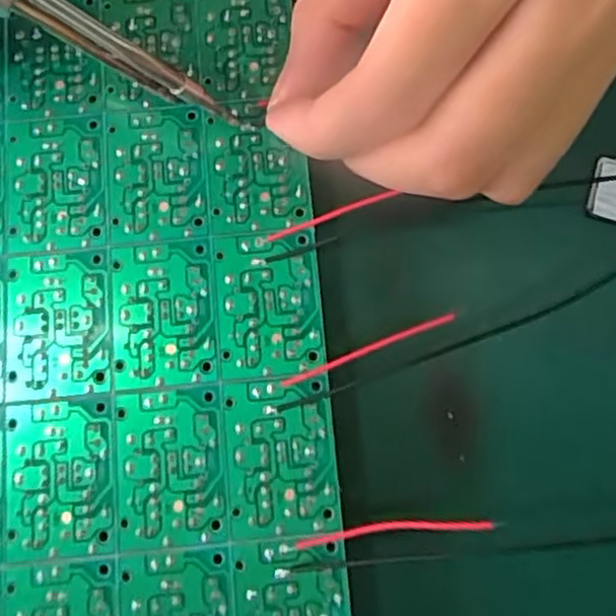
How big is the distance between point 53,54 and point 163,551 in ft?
0.411

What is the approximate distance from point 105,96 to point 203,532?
10.8 centimetres

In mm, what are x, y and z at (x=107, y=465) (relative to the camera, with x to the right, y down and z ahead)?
(-47, 35, 174)

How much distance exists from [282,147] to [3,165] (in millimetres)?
72

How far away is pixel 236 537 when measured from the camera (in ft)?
0.570

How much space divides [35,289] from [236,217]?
53 millimetres

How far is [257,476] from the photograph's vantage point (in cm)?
17.4

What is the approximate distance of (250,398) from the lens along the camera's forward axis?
0.174 meters

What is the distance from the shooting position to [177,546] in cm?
17.4

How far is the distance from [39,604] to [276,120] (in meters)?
0.121

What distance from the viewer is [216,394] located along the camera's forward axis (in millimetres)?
174

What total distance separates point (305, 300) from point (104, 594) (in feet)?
0.258

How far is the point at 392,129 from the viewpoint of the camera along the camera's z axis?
0.138 m

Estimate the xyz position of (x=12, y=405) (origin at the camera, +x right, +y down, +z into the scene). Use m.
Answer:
(-0.071, 0.022, 0.174)

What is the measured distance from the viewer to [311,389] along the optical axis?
0.572ft

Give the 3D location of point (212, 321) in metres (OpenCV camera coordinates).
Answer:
(-0.023, 0.002, 0.175)

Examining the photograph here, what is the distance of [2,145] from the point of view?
0.175 m

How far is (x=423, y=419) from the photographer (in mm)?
188
